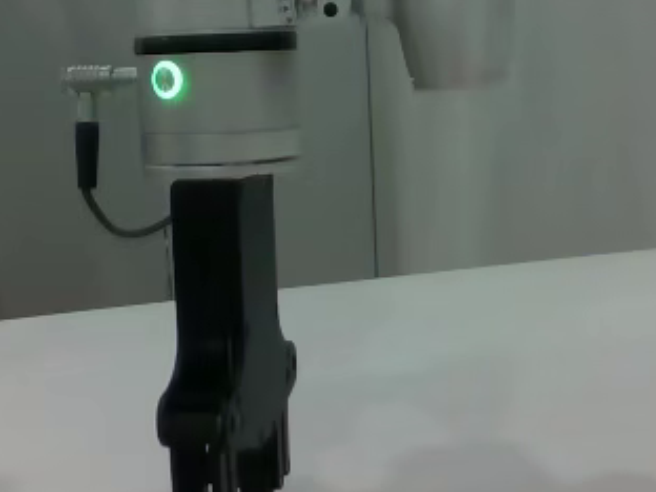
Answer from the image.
- farther of point (26, 465) and point (129, 259): point (129, 259)
- point (394, 402) z distance from camera: 67.7 cm
- depth to point (43, 472): 60.4 cm
- point (427, 413) distance to camera: 66.5 cm
